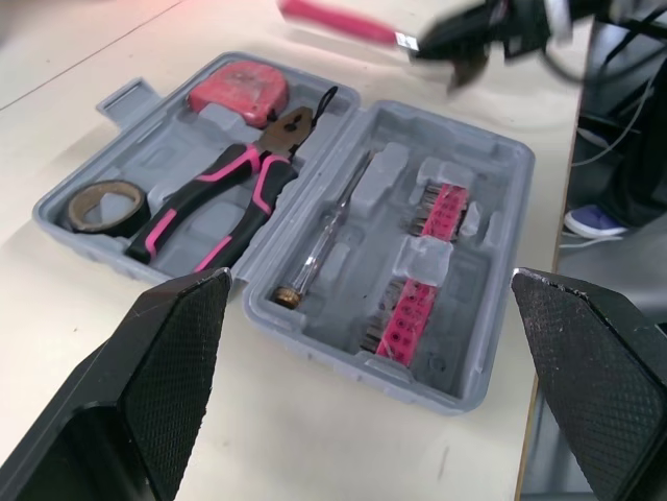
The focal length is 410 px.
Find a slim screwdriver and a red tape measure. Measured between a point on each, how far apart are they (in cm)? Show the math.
Slim screwdriver: pixel (322, 239), depth ≈ 23.4 cm
Red tape measure: pixel (239, 89), depth ≈ 29.5 cm
Offset in the image plane ≈ 12.6 cm
Depth offset = 29.5 - 23.4 = 6.1 cm
Total distance = √(offset in the image plane² + depth offset²) = √(12.6² + 6.1²) = 14.0 cm
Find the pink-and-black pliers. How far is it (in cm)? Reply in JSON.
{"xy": [201, 190], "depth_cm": 24.3}
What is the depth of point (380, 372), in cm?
18.2
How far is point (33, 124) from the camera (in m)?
0.283
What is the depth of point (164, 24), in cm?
37.9
